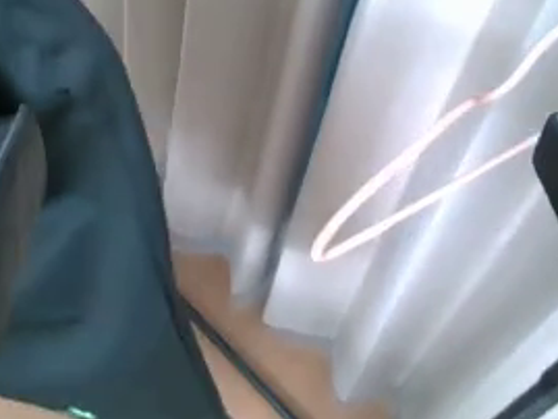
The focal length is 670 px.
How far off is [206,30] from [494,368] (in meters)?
0.655

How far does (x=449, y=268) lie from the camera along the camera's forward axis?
94.4 centimetres

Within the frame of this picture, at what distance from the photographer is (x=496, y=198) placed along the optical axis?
2.599 feet

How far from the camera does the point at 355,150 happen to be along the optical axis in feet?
2.963

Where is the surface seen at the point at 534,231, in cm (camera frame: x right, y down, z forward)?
(29.4, 2.4, 78.4)

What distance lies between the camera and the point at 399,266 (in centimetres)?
98.1

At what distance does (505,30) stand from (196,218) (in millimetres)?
793

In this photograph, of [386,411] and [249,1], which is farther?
[386,411]

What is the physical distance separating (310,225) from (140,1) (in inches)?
17.16

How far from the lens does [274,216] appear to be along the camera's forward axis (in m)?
1.140

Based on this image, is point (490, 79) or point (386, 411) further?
point (386, 411)

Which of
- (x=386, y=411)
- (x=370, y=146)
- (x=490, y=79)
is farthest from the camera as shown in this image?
(x=386, y=411)

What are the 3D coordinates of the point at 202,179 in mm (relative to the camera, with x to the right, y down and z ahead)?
(-138, -56, 1206)

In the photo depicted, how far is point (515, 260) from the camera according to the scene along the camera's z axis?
2.763ft

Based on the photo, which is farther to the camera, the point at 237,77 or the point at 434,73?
the point at 237,77

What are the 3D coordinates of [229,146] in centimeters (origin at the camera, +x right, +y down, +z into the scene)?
(-8.2, -10.6, 110.7)

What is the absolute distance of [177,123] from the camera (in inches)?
44.26

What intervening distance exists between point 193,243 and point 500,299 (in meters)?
0.659

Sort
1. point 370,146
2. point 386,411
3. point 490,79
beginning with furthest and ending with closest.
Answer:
point 386,411
point 370,146
point 490,79

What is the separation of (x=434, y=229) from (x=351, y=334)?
37.0 centimetres

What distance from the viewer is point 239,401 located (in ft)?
3.980

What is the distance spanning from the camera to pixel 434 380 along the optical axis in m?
1.193

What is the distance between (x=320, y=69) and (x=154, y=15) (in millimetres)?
312
